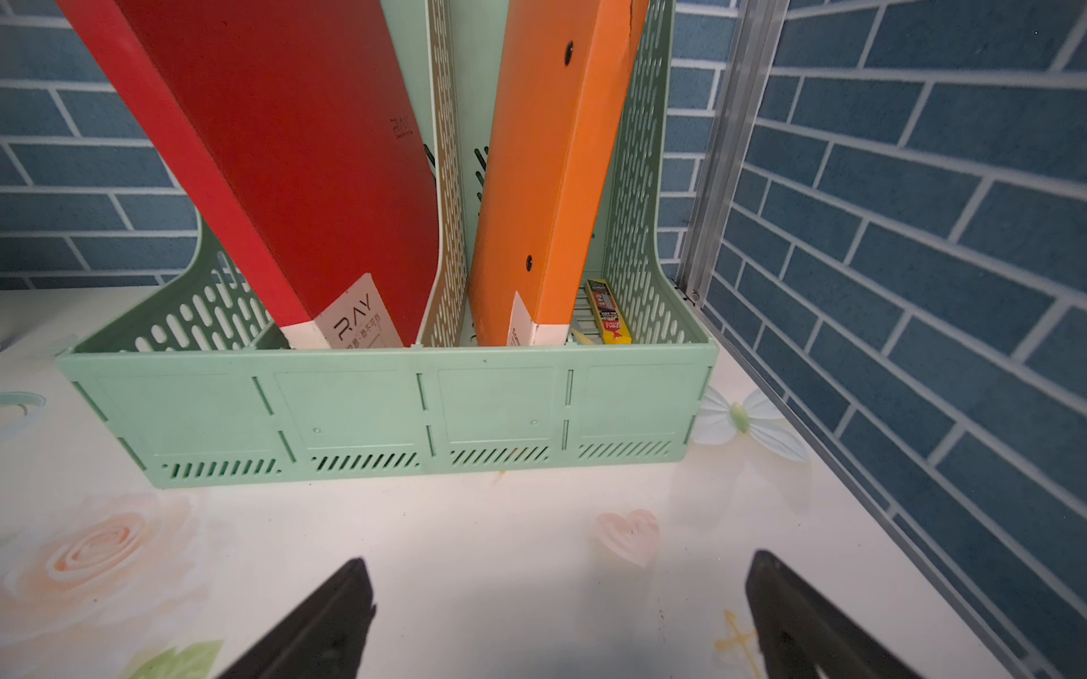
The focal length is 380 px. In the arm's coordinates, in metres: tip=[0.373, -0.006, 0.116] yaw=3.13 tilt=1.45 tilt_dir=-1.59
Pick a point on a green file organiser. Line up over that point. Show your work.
Green file organiser: pixel (383, 411)
Spot straight below the gripper: below the picture
Error right in the picture ≈ -0.090 m
Error up in the picture ≈ 0.107 m
Picture right, in the arm's axes = (cos(yaw), sin(yaw)) = (cos(3.13), sin(3.13)) = (-1.000, 0.012)
Picture up, in the arm's axes = (-sin(yaw), cos(yaw)) = (-0.012, -1.000)
Move = error right * picture right + error up * picture up = -0.090 * (-1.000, 0.012) + 0.107 * (-0.012, -1.000) = (0.089, -0.108) m
Goal = tip + move = (0.373, -0.006) + (0.089, -0.108) = (0.462, -0.114) m
Distance to move = sqrt(0.089^2 + (-0.108)^2) = 0.140 m
Lined up before moving (within 0.02 m)? 0.140 >= 0.02, so no
